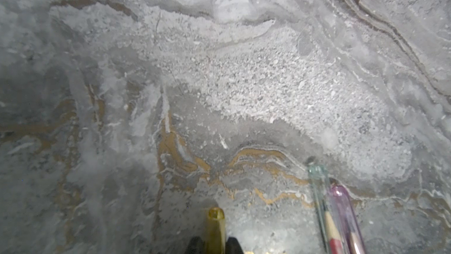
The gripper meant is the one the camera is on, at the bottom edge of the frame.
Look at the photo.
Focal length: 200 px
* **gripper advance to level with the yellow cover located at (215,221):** 0.006m.
